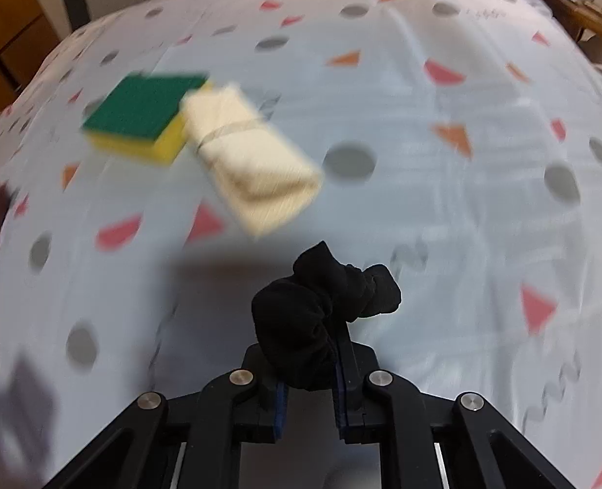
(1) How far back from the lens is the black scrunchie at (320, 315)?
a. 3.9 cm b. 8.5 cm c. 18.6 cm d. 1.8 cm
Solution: b
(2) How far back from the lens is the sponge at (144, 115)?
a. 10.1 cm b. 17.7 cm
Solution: b
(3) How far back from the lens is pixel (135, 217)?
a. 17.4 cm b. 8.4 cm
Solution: a
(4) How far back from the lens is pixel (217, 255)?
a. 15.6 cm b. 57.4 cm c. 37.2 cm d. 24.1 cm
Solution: a
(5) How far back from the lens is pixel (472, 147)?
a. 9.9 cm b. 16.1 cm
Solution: b
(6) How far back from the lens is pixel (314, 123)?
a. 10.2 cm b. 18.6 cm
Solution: b
